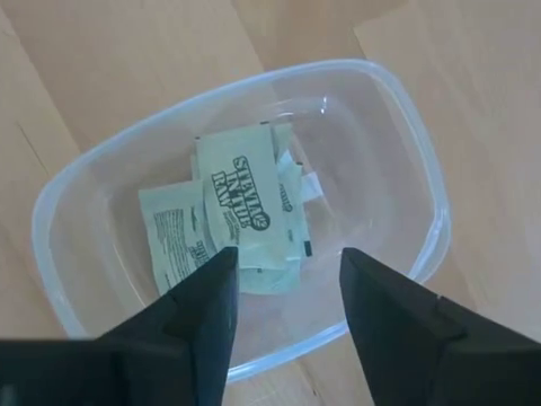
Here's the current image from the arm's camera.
Could you work out the distance between the point at 100,155 and the point at 11,197?
A: 2 centimetres
B: 1 centimetre
C: 5 centimetres
D: 9 centimetres
=> C
How much farther into the scene does the point at 113,134 lie than the point at 215,380?
A: 4 centimetres
B: 10 centimetres
=> B
What's the distance to the point at 513,360 from the camera position?
A: 18 centimetres
B: 4 centimetres
C: 38 centimetres
D: 9 centimetres
=> B
closer to camera: the point at 355,360 or the point at 11,197?
A: the point at 11,197
B: the point at 355,360
=> A
How far from the point at 355,360 is the point at 215,380?
A: 28 centimetres
B: 14 centimetres
C: 20 centimetres
D: 40 centimetres
=> B
What depth does the camera see the point at 100,155 at?
A: 16 centimetres
B: 28 centimetres
=> A
depth from camera for the point at 171,179
A: 17 centimetres
B: 11 centimetres
=> A
